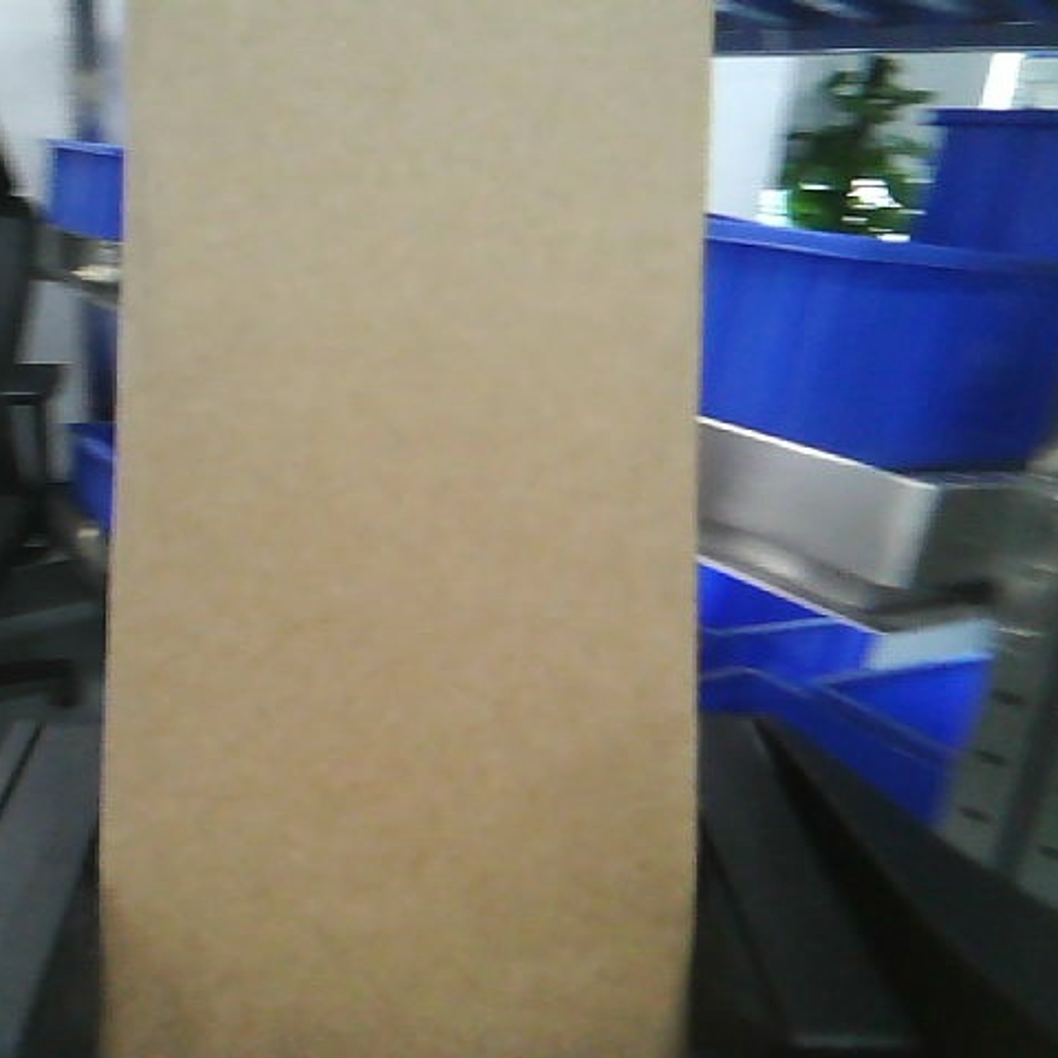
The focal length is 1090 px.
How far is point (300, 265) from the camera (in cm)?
8.3
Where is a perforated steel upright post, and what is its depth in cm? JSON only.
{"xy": [1021, 774], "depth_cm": 73.3}
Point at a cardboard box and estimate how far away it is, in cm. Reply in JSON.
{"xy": [404, 441], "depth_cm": 8.4}
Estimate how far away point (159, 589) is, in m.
0.083
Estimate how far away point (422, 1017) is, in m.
0.085
